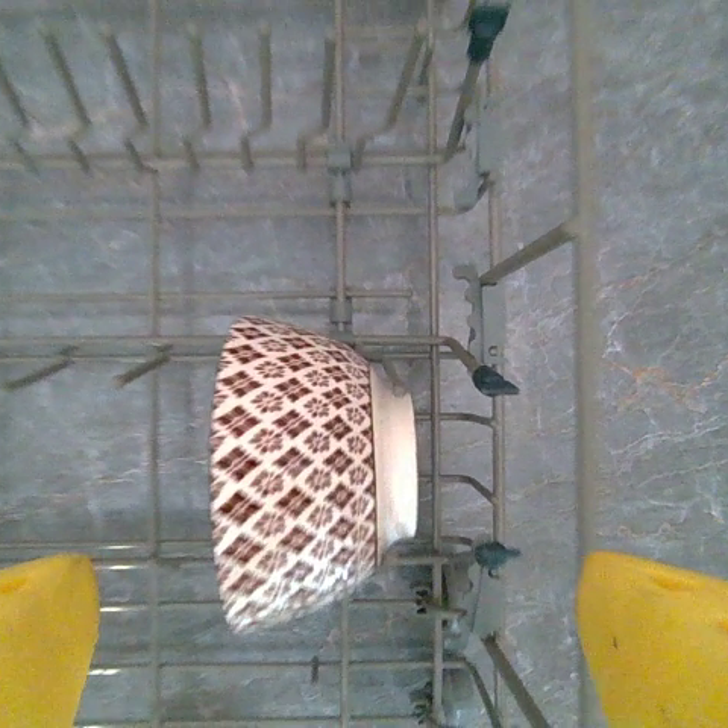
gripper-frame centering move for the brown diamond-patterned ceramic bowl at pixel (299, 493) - 0.4 in to the left; 1.5 in down
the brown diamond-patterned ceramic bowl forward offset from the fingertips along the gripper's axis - 2.8 in
